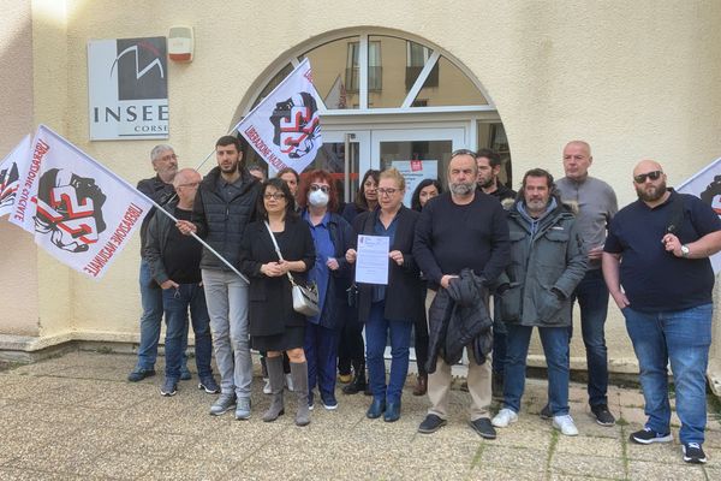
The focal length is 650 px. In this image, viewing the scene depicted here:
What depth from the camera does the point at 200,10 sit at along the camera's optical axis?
6465 millimetres

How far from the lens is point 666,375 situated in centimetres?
425

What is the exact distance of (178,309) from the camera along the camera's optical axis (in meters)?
5.33

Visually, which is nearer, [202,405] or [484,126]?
[202,405]

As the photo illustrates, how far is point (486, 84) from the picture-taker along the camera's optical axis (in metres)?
5.86

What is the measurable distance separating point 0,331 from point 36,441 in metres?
2.85

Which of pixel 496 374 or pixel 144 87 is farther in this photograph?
pixel 144 87

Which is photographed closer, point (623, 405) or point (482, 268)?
point (482, 268)

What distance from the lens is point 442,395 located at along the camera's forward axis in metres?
4.50

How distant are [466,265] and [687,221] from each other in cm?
136

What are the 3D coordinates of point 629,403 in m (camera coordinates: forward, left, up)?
(5.21, -2.14, -1.30)

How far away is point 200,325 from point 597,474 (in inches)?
125

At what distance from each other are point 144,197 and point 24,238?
96.6 inches

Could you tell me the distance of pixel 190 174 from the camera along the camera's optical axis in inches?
198

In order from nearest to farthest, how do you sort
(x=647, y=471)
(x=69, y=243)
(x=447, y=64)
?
(x=647, y=471)
(x=69, y=243)
(x=447, y=64)

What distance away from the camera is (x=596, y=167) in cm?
564

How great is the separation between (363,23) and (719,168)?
3.31 meters

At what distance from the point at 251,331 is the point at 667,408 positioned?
9.21 ft

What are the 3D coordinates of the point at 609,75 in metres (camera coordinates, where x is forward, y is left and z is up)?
(5.59, -2.13, 1.41)

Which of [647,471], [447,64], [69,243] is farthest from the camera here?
[447,64]

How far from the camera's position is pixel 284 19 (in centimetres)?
629

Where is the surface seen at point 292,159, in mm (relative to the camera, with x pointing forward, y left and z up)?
(5512, 574, 685)

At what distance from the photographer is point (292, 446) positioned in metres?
4.21
